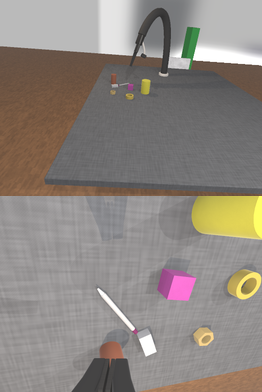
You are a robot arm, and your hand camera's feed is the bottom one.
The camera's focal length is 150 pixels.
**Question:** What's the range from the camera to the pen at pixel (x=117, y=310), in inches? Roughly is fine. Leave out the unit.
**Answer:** 9

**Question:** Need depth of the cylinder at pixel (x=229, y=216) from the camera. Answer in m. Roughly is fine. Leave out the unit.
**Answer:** 0.15

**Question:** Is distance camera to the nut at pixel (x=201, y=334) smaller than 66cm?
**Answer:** yep

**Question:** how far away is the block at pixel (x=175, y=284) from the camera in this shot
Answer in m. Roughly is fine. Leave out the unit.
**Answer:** 0.21

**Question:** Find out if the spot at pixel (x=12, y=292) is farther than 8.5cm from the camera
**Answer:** yep

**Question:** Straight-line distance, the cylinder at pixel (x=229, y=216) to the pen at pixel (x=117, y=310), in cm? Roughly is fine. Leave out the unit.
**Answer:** 18

